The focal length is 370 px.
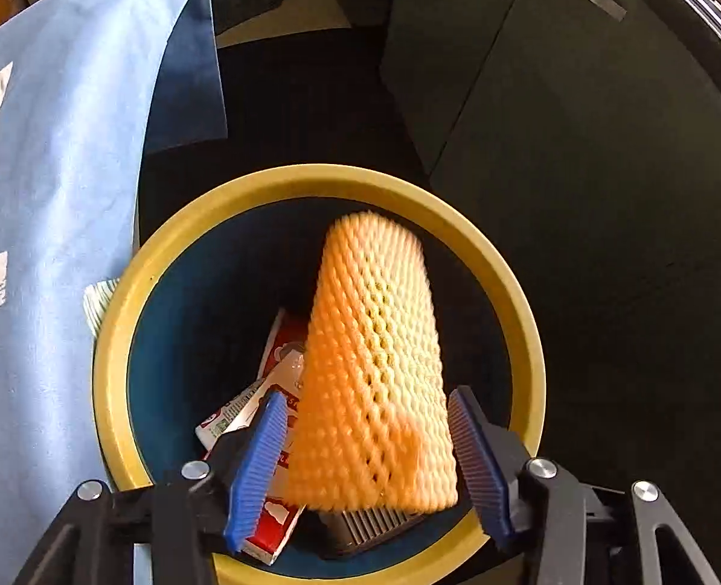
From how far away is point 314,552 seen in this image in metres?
0.166

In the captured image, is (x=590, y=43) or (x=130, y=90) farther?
(x=590, y=43)

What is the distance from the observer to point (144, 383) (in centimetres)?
17.6

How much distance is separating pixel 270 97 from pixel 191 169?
0.318m

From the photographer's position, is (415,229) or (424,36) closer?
(415,229)

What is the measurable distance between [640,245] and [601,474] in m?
0.365

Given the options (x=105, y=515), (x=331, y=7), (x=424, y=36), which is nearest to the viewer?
(x=105, y=515)

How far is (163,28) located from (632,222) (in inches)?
19.28

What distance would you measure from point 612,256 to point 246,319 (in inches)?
15.90

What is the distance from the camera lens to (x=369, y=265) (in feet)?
0.576

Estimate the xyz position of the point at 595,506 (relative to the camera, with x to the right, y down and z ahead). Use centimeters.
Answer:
(5.1, 4.6, 5.9)

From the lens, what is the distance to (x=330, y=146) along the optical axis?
91.0 cm

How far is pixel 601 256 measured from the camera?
38.6 centimetres

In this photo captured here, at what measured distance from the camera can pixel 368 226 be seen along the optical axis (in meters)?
0.194

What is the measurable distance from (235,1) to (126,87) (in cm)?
150.5

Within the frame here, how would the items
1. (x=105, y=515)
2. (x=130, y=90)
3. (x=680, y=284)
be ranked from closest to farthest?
(x=105, y=515) → (x=130, y=90) → (x=680, y=284)

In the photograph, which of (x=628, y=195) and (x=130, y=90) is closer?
(x=130, y=90)

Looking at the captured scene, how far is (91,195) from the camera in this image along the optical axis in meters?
0.153

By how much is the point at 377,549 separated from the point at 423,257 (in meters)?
0.167

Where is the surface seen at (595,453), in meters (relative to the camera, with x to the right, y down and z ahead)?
(0.365, 0.247, 0.453)

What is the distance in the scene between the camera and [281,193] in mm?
190

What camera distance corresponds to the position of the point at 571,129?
0.372 meters

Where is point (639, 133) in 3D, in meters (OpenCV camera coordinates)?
(0.282, -0.166, 0.274)
